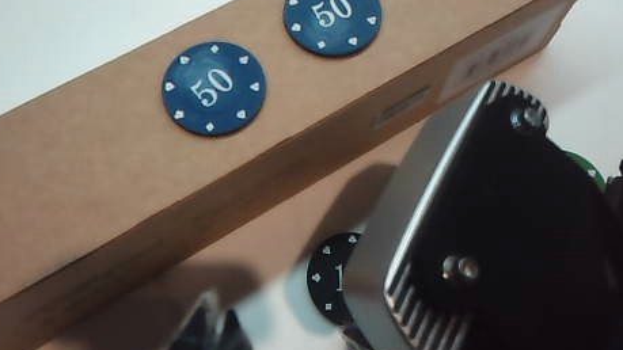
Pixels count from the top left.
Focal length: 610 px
Checking alignment with the long brown rectangular box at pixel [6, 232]: does the arm go left or right? Tell me briefly.
Going by the photo, left.
Along the viewing direction, how far away is the long brown rectangular box (cm)? Answer in a sentence.
It's 20.7 cm away.
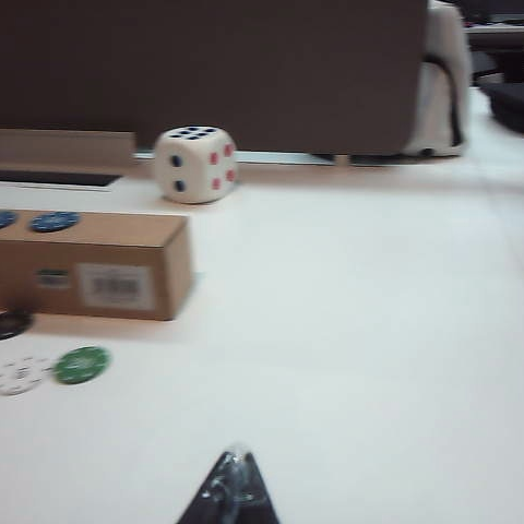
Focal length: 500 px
Checking alignment with the green chip at pixel [82, 365]: does the arm go left or right? Tell me briefly.
Going by the photo, left.
Along the viewing direction, how far away is the white chip at pixel [23, 373] (cm)? Answer in a sentence.
It's 35.2 cm away.
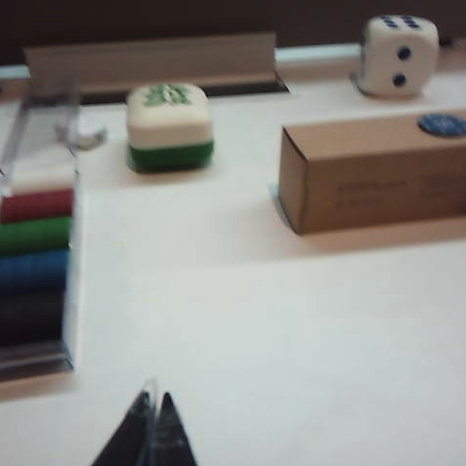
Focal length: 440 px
Checking alignment with the box at pixel [375, 170]: does the arm go left or right? Tell me briefly.
Going by the photo, right.
Along the viewing direction, how far away is the box at pixel [375, 170] (cm)? Answer in a sentence.
It's 33.6 cm away.
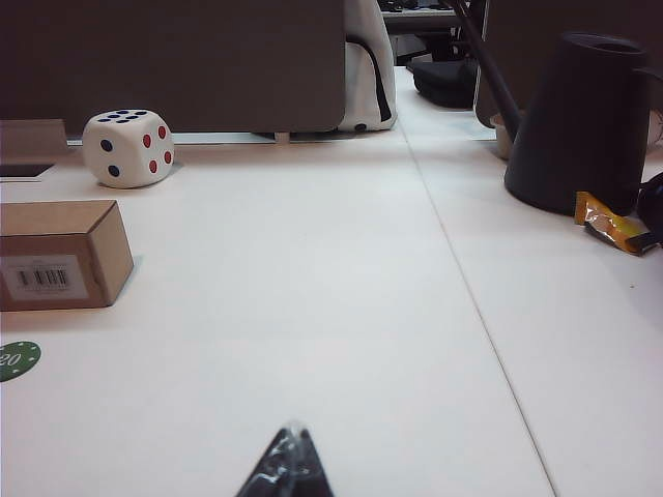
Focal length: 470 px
Checking alignment with the green chip: does the arm go left or right? Tell me briefly.
Going by the photo, left.
Along the viewing direction, how far away is the green chip (cm)? Answer in a sentence.
It's 32.9 cm away.
